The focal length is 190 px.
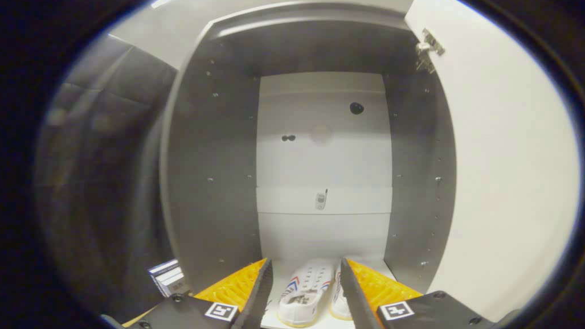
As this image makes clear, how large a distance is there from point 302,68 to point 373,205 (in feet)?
1.458

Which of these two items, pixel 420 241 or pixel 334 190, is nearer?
pixel 420 241

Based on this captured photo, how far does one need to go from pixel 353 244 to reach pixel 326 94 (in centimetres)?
45.7

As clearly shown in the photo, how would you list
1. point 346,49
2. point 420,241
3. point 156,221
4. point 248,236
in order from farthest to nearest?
point 156,221 → point 248,236 → point 346,49 → point 420,241

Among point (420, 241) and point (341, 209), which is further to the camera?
point (341, 209)

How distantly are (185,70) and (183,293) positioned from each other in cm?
61.8

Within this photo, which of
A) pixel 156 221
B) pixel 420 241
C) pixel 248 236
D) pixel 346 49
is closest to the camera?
pixel 420 241

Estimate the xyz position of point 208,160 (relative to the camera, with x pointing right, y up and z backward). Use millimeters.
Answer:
(-130, 11, -269)

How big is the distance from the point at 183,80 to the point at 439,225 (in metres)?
0.415

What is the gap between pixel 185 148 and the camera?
0.216 m

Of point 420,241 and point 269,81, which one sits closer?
point 420,241

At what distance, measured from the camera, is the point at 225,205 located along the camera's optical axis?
31.1 cm

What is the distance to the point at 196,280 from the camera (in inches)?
7.47

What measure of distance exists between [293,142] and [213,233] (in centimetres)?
30.7

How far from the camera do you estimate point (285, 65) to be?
41.1cm

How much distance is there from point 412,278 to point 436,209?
16.1 centimetres

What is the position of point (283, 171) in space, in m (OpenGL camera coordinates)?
(-0.023, -0.018, -0.465)

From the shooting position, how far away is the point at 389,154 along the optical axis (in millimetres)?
416

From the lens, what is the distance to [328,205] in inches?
17.11

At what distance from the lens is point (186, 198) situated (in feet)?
0.701

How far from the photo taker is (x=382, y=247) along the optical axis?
0.397m

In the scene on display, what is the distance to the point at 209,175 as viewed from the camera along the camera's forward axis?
27.0 centimetres

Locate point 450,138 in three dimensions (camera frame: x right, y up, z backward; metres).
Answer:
(0.199, 0.047, -0.176)
